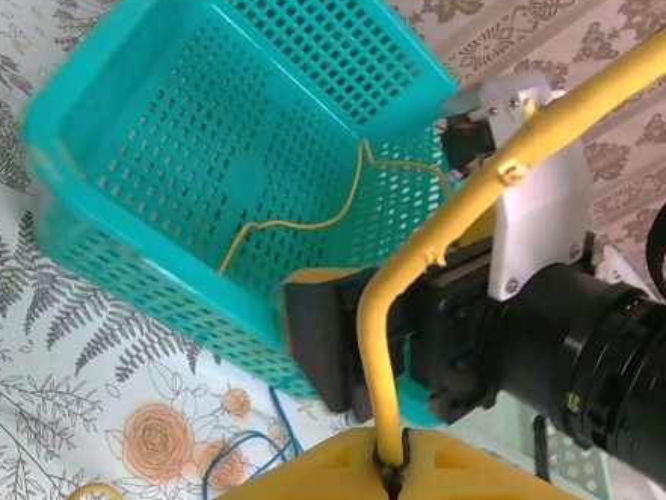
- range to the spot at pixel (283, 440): 38 cm.
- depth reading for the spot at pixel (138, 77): 40 cm.
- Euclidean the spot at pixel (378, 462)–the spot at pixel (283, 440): 31 cm.
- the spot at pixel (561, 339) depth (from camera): 20 cm.
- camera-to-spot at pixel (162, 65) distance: 44 cm.
